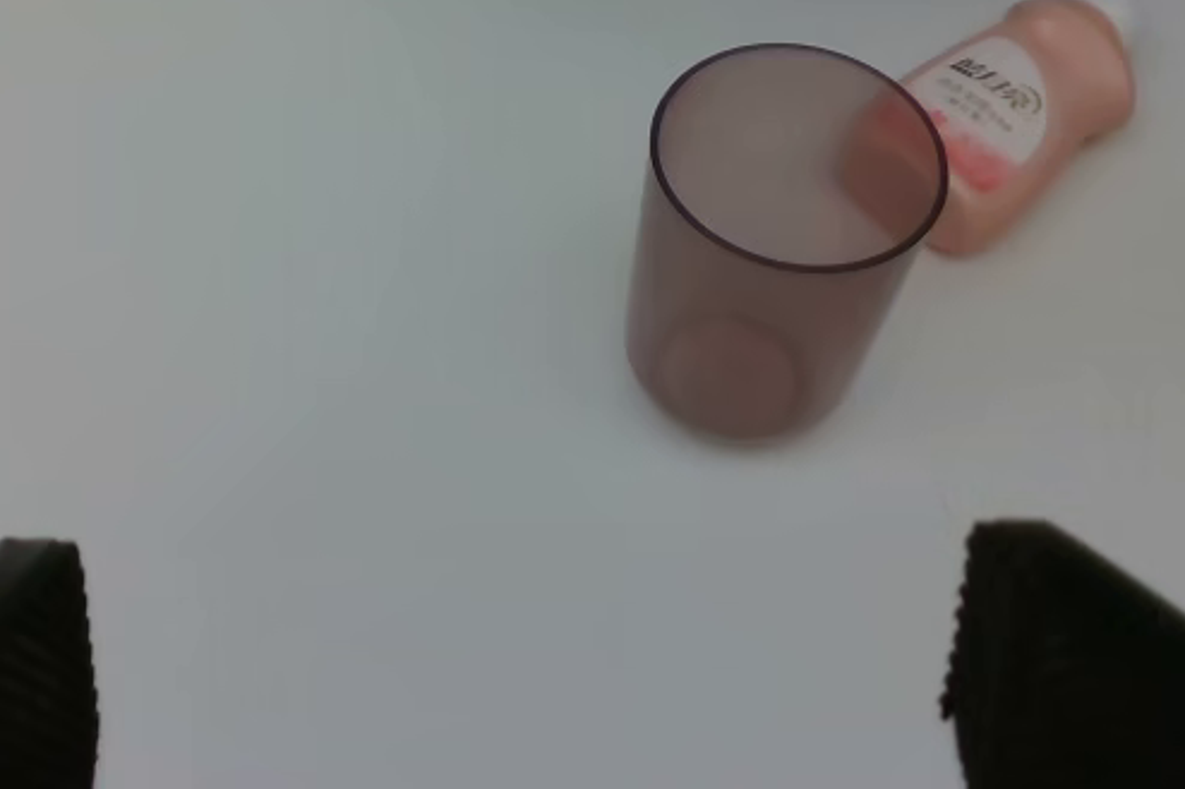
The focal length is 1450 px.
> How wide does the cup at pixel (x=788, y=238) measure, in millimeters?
64 mm.
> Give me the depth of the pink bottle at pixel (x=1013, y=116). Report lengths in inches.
17 in.
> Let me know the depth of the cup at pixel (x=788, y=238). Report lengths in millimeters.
383 mm.
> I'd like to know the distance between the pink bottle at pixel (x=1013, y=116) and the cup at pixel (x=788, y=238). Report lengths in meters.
0.09 m.
